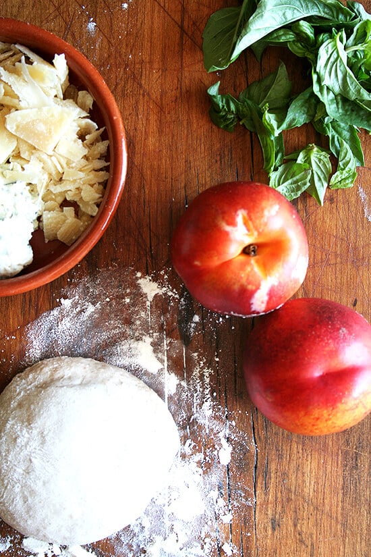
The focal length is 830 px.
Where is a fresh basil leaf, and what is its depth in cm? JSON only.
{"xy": [268, 142], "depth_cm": 45.4}
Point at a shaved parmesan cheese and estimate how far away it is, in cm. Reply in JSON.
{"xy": [40, 125], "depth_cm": 42.9}
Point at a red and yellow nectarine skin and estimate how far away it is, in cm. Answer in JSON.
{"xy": [240, 249], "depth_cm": 40.8}
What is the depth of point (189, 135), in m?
0.47
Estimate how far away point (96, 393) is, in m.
0.44
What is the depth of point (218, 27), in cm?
46.0
